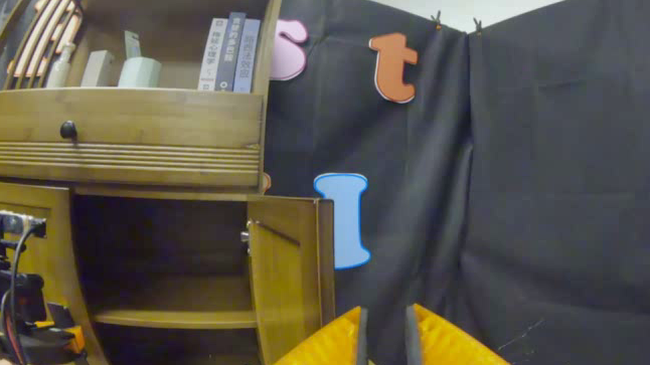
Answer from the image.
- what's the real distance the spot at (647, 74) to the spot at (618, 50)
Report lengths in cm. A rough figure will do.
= 13
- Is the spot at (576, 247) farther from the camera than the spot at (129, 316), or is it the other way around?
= spot at (576, 247)
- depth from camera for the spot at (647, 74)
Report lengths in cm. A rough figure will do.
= 48
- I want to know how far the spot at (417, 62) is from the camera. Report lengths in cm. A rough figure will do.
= 103
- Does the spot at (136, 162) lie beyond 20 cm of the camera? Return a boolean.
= True
